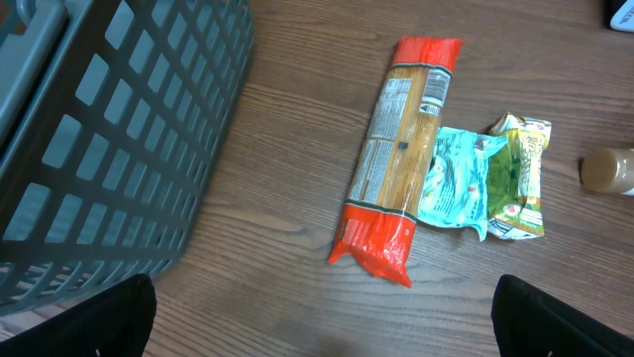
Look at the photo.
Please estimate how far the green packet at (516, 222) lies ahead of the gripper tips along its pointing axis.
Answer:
About 19.3 centimetres.
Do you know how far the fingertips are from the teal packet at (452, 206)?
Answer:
About 28.0 centimetres.
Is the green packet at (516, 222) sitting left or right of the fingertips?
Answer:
Right.
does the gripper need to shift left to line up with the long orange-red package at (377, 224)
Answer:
No.
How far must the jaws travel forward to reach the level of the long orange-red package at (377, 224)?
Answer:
About 20.2 centimetres.
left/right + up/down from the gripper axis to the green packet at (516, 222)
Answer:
Right: 19.5 centimetres / down: 10.4 centimetres.
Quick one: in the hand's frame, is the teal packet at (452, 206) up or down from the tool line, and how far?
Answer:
Down: 10.2 centimetres.
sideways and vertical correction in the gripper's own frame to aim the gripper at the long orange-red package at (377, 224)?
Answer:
Right: 6.0 centimetres / down: 11.2 centimetres.
